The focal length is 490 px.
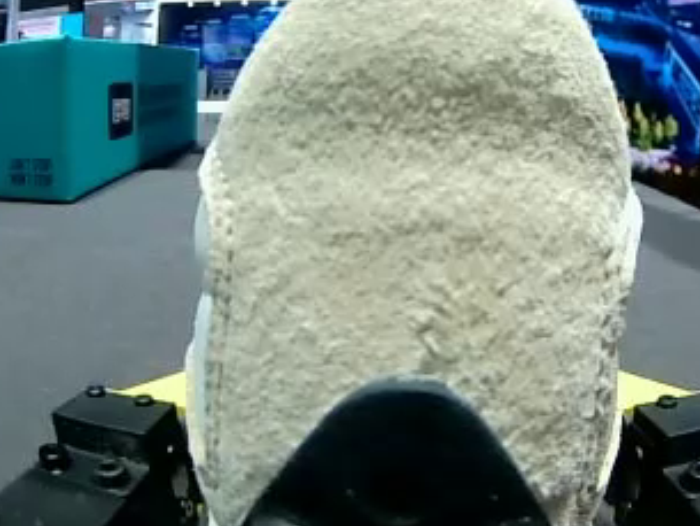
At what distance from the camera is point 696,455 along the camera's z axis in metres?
0.063

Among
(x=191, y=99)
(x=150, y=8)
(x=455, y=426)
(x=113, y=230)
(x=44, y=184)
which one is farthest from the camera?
(x=150, y=8)

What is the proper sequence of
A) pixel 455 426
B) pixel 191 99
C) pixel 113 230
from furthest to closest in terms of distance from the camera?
pixel 191 99, pixel 113 230, pixel 455 426

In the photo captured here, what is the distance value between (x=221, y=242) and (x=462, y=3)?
5.0 cm

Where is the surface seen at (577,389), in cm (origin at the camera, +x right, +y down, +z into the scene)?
(3.1, 1.9, 6.2)

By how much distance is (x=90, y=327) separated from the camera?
20.0cm

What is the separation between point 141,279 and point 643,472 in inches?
9.71

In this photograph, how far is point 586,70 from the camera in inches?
2.54

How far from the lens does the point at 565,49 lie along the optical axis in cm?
6.3

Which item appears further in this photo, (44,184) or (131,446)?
(44,184)

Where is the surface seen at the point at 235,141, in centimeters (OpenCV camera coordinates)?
(-1.8, -1.8, 7.0)

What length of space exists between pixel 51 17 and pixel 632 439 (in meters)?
6.487

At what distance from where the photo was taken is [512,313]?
6.1 centimetres

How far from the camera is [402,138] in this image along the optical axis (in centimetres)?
6.3

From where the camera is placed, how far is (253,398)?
67 mm

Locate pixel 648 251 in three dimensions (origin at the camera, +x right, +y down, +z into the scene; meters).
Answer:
(0.210, -0.003, 0.299)

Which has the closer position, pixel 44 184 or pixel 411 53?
pixel 411 53

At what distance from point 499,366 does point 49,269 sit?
276mm

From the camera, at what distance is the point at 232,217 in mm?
69

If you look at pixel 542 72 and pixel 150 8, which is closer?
pixel 542 72

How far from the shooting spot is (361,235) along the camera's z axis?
2.48 inches

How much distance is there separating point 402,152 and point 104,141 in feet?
1.442
